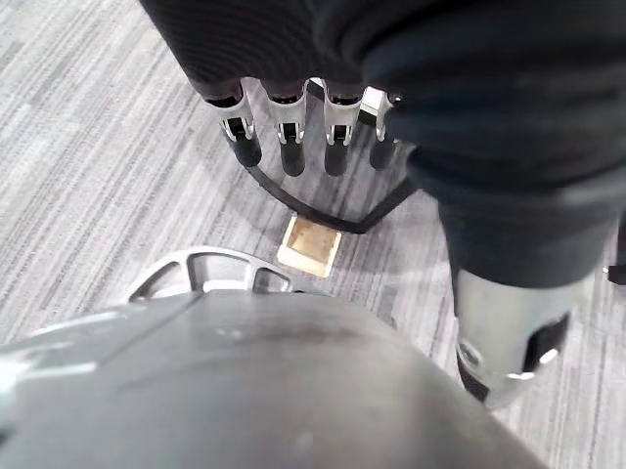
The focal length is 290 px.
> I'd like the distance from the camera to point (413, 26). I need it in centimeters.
5.1
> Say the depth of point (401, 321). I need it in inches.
22.8
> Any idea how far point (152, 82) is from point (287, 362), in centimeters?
72.0
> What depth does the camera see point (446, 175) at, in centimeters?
6.5
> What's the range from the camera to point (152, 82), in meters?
0.631
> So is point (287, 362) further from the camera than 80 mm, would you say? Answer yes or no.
yes
